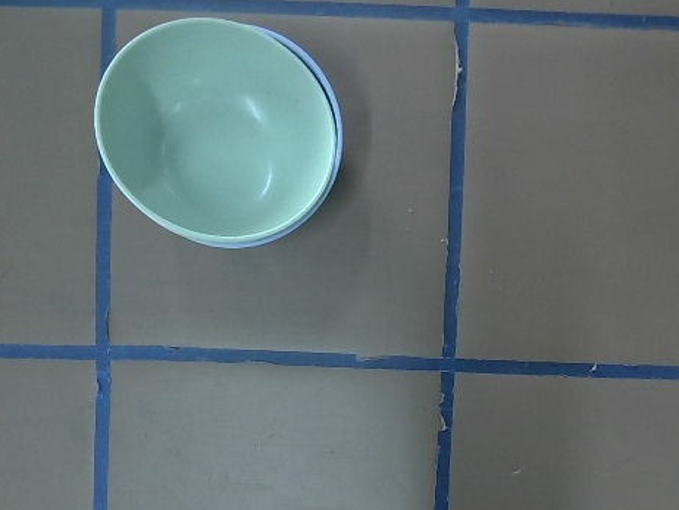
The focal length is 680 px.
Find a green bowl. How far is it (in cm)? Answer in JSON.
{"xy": [213, 130], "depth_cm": 45.8}
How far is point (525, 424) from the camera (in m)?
0.478
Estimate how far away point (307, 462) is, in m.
0.480
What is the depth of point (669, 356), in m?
0.474
